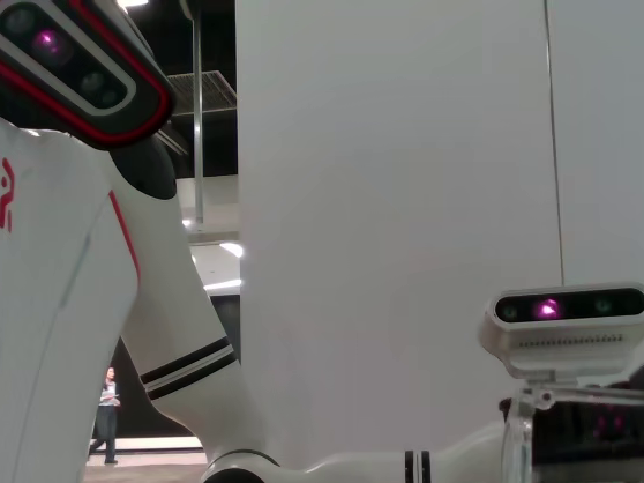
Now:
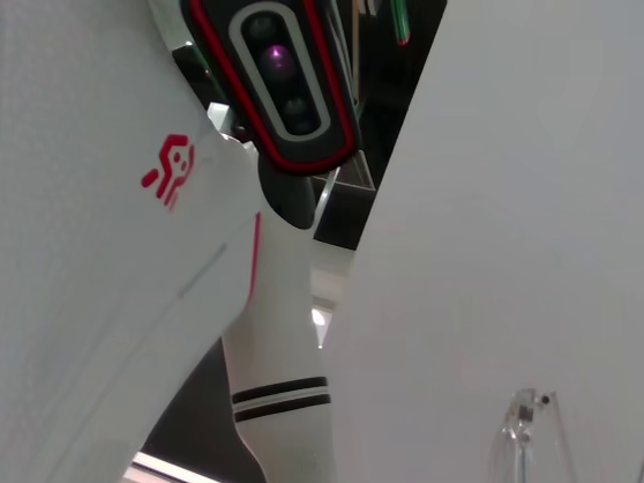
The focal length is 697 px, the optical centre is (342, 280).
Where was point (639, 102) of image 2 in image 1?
out of view
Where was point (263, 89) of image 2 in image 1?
[51, 78]
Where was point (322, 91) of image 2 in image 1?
[113, 58]
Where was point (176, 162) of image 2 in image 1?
out of view
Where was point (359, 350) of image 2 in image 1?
[275, 275]
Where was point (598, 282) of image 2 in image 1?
[468, 129]
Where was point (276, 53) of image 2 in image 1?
[47, 39]
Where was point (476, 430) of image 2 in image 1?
[406, 306]
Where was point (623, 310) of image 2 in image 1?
[498, 147]
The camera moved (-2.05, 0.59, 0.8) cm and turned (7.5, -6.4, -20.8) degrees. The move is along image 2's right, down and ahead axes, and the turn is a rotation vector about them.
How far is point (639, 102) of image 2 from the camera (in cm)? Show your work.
Match in image 1: out of view, so can't triangulate
Estimated depth ~ 86.1 cm
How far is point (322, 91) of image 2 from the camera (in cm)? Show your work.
Match in image 1: (113, 58)
Lens distortion: small
Without the rotation = (113, 58) rotated by (-7.5, 6.4, 20.8) degrees = (273, 109)
Disparity in x = 273 - 322 = -49 px
Pixels from centre = 273 - 342 = -69 px
Depth = (focal length * move right - pixels from centre * move ahead) / disparity = (697 * (-2.05) - (-69) * 0.8) / (-49) = (-1428.85 - (-55.2)) / (-49) = -1373.65 / (-49) = 28.0 cm
